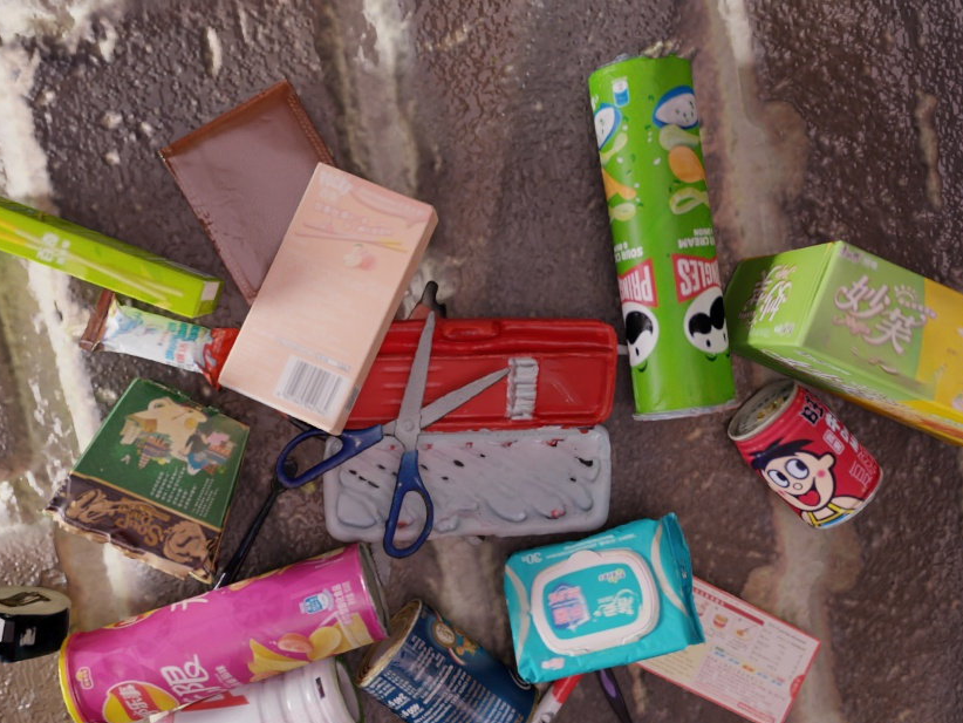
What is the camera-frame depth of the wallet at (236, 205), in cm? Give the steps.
Edge pixels: (164, 147), (252, 302)
True size across the line of sight ~ 11.9 cm
Apparent size = sqrt((252 - 164)**2 + (302 - 147)**2) = 178 px
Focal length ~ 1070 px
Depth = focal length * true size / apparent size = 1070 * 11.9 / 178 = 71.5 cm
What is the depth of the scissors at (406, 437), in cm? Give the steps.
Edge pixels: (441, 306), (281, 487)
True size across the line of sight ~ 17.0 cm
Apparent size = sqrt((441 - 281)**2 + (487 - 306)**2) = 242 px
Depth = focal length * true size / apparent size = 1070 * 17.0 / 242 = 75.2 cm
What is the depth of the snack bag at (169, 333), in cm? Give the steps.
Edge pixels: (89, 318), (226, 359)
True size across the line of sight ~ 9.7 cm
Apparent size = sqrt((226 - 89)**2 + (359 - 318)**2) = 143 px
Depth = focal length * true size / apparent size = 1070 * 9.7 / 143 = 72.6 cm
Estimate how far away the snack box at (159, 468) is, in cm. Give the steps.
Edge pixels: (53, 496), (217, 567)
True size across the line of sight ~ 11.7 cm
Apparent size = sqrt((217 - 53)**2 + (567 - 496)**2) = 179 px
Depth = focal length * true size / apparent size = 1070 * 11.7 / 179 = 69.9 cm
